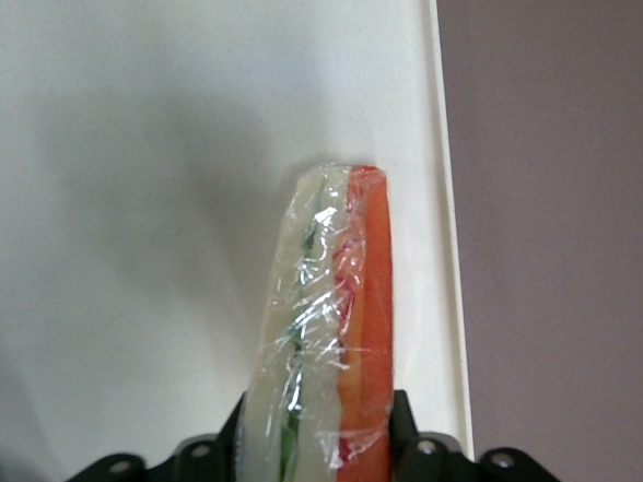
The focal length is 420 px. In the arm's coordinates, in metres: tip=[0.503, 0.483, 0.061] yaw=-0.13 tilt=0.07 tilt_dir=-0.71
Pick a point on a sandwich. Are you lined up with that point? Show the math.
Sandwich: at (326, 328)
Spot straight below the gripper: (328, 407)
Gap right in the image ≈ 0.001 m
Gap up in the image ≈ 0.034 m
Image right, in the arm's axes = (cos(yaw), sin(yaw)) = (cos(-0.13), sin(-0.13)) = (0.992, -0.130)
Image up, in the arm's axes = (-sin(yaw), cos(yaw)) = (0.130, 0.992)
Move = gap right × image right + gap up × image up = 0.001 × (0.992, -0.130) + 0.034 × (0.130, 0.992) = (0.005, 0.034) m
New position = tip + move = (0.503, 0.483) + (0.005, 0.034) = (0.508, 0.517) m
Length of the move = √(0.005² + 0.034²) = 0.034 m
Lined up (within 0.02 m)? 0.034 ≥ 0.02, so no
